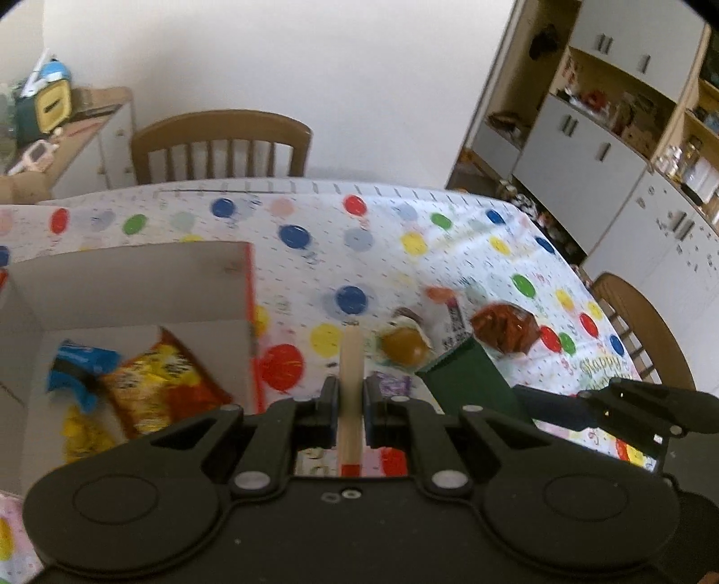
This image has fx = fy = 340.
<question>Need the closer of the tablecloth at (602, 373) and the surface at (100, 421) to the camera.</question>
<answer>It looks like the surface at (100, 421) is nearer.</answer>
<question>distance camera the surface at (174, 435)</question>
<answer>Its depth is about 0.073 meters.</answer>
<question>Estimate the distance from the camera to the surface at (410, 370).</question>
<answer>The surface at (410, 370) sits about 0.345 meters away.</answer>
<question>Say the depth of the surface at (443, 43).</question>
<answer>Estimated at 0.866 meters.</answer>
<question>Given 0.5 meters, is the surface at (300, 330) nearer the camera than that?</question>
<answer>yes</answer>
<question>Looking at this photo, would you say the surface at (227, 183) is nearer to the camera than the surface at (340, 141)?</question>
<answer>yes</answer>
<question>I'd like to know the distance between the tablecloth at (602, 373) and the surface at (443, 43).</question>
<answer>My estimate is 1.116 meters.</answer>
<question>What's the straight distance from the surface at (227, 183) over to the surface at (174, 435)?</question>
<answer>About 0.504 meters apart.</answer>
